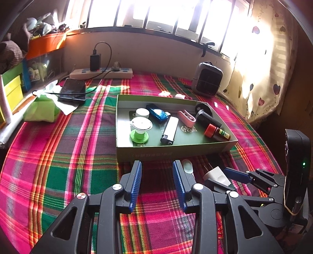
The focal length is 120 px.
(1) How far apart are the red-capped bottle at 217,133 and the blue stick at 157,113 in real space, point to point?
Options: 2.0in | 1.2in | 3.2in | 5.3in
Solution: 5.3in
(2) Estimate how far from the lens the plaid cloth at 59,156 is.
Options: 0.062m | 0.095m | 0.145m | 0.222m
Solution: 0.145m
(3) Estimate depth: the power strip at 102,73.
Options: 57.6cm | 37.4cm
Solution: 37.4cm
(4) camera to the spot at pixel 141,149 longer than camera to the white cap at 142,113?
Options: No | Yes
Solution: No
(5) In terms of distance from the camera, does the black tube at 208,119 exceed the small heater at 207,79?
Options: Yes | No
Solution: No
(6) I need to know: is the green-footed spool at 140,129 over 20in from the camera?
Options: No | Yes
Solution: No
